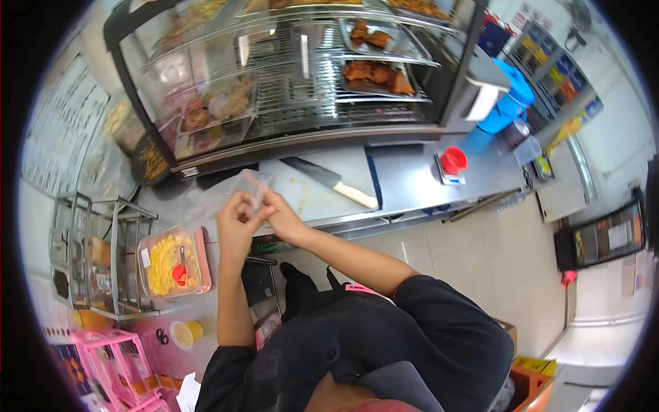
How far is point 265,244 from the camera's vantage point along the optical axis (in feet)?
3.400

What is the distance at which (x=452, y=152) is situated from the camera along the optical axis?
659 millimetres

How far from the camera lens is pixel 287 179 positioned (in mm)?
622

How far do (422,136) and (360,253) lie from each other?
51.4 cm

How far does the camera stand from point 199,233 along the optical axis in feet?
1.756

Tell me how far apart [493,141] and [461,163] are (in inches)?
16.39

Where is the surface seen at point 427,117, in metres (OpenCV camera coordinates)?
(0.302, -0.320, 0.658)

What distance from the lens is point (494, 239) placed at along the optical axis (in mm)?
1529

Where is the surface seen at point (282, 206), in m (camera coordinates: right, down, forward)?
(-0.094, -0.001, 0.322)

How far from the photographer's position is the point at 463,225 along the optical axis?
1.622m

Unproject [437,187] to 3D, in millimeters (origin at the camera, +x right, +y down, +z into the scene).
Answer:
(589, -121, 1207)

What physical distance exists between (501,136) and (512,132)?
0.078 metres

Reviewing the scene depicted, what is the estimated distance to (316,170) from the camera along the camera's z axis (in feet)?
2.095

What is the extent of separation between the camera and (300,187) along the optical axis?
2.027 feet

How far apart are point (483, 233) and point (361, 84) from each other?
1.697 m

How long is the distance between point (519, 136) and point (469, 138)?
0.365 metres

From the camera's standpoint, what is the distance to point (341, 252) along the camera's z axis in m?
0.329
